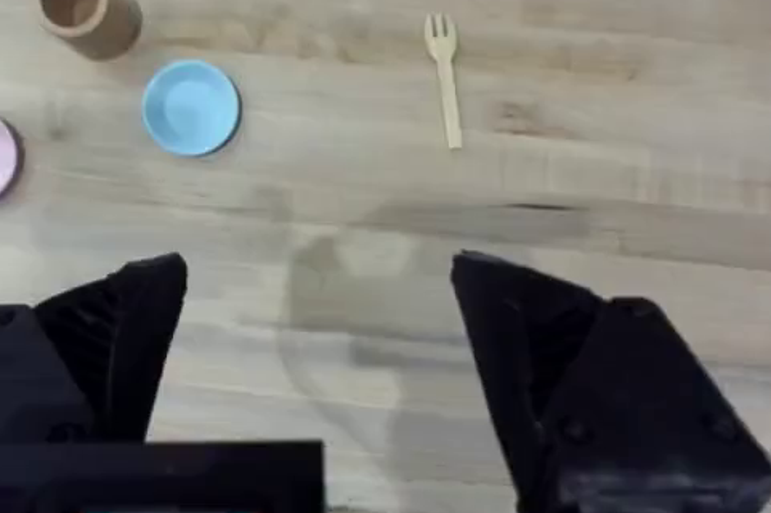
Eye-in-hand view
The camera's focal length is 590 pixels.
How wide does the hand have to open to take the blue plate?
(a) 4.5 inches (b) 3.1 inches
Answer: b
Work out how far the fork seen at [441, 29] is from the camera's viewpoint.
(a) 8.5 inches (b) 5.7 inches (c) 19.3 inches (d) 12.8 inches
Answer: c
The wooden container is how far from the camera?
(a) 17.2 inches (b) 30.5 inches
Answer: a
